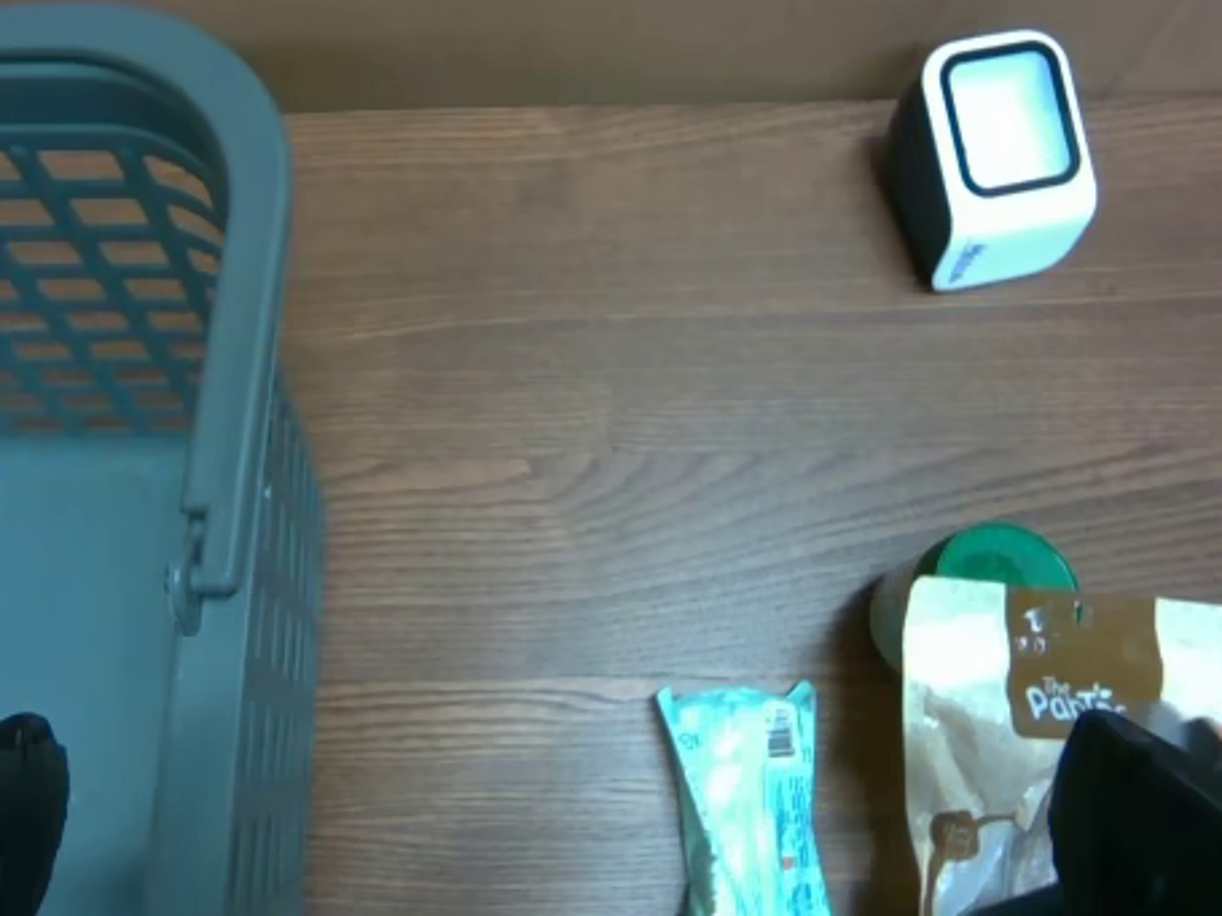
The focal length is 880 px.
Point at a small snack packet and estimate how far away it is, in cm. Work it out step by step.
Location: (737, 726)
Opposite edges: (684, 822), (812, 807)
Apparent size = √((812 - 684)² + (822 - 807)²) = 129 px
True size ≈ 6.1 cm
Distance from the camera = focal length × true size / apparent size = 880 × 6.1 / 129 = 41.6 cm
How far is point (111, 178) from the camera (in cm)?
29.3
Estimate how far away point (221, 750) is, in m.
0.186
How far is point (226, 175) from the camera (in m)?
0.228
